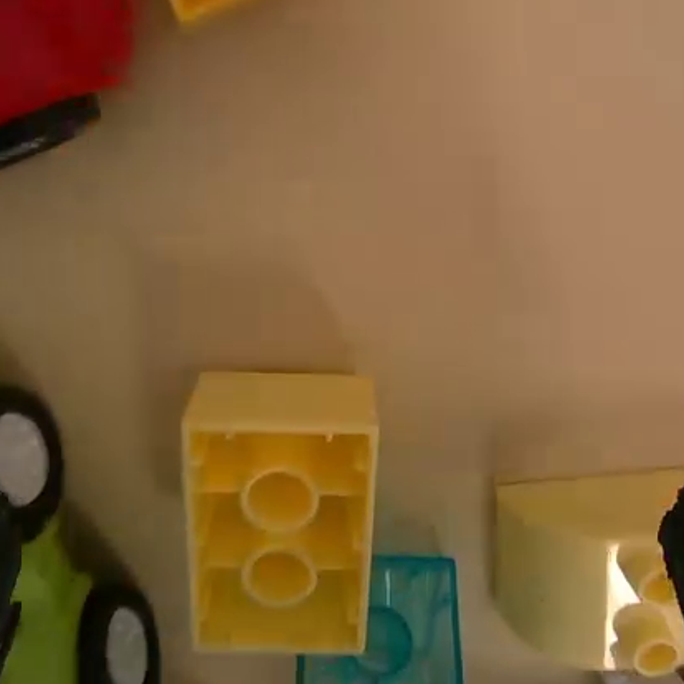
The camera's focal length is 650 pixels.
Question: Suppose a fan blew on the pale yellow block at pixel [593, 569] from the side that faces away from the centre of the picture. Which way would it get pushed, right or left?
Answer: left

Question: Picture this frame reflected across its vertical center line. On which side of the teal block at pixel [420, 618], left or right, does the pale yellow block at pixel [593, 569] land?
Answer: left

